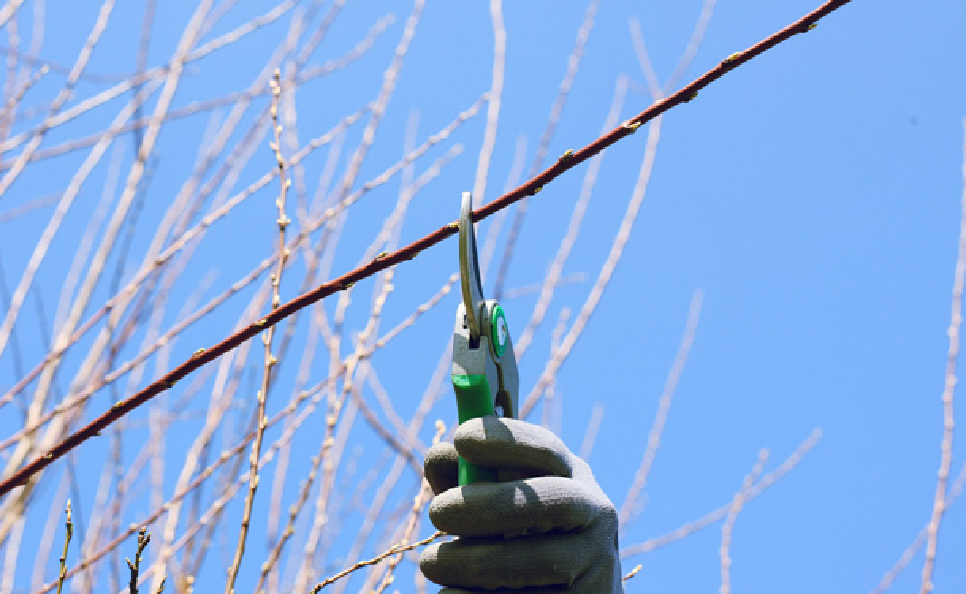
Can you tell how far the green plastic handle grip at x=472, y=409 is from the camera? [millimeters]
Roughly 693 mm from the viewpoint.
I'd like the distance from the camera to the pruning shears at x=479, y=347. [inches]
The depth is 27.0 in.
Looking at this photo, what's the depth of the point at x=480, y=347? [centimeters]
Its depth is about 68.3 cm.
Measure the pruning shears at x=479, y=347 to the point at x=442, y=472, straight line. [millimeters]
Looks like 105 mm.
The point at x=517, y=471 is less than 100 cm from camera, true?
yes
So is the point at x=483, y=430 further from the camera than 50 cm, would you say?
yes
